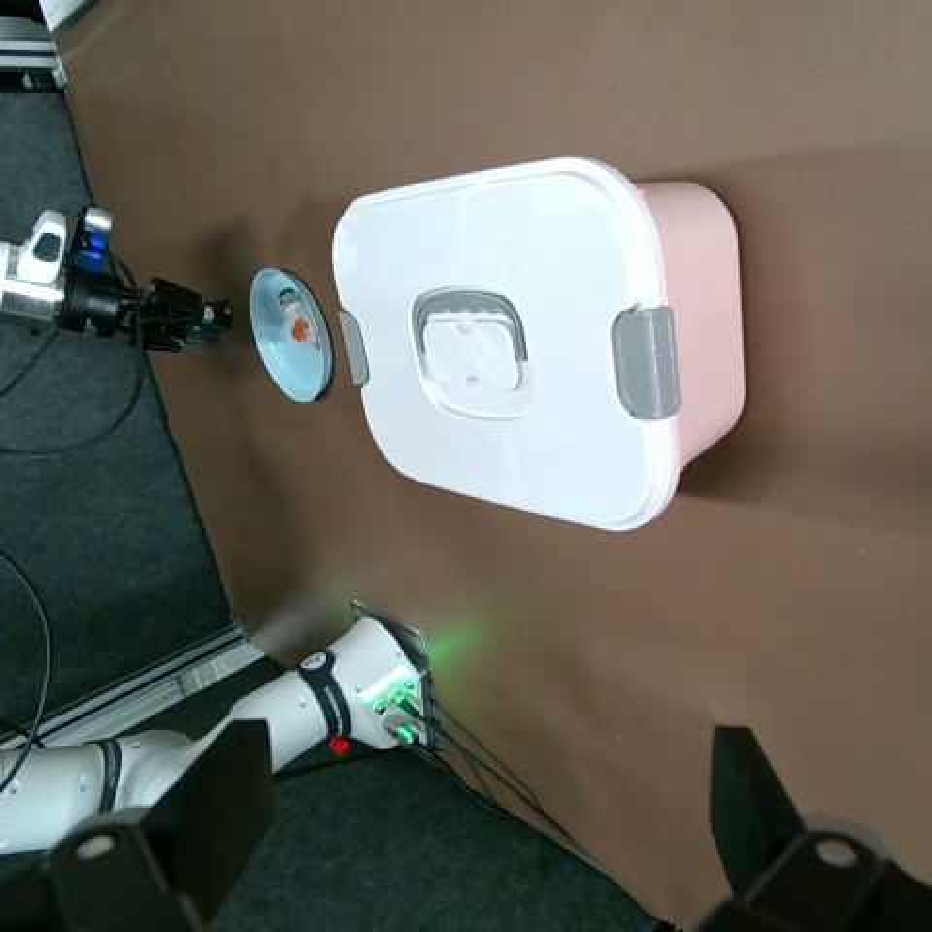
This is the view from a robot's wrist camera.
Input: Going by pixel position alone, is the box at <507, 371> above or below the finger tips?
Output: above
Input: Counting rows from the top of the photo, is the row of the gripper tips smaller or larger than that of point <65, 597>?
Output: larger
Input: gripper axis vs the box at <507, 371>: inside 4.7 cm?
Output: no
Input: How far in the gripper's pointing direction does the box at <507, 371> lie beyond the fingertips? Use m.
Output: 0.373 m
